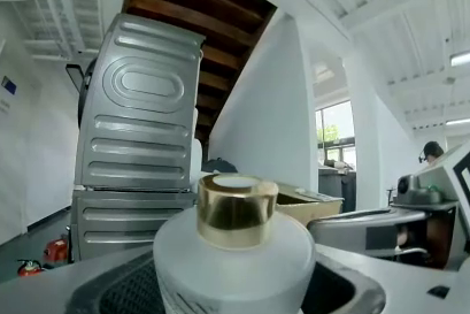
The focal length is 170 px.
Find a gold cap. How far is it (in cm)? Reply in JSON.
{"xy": [235, 203], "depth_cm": 6.5}
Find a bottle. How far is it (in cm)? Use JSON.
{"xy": [235, 262], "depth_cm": 6.1}
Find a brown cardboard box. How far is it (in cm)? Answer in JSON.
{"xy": [308, 207], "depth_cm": 69.0}
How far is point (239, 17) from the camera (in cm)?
130.0
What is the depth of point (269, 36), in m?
1.491
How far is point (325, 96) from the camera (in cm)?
511.1
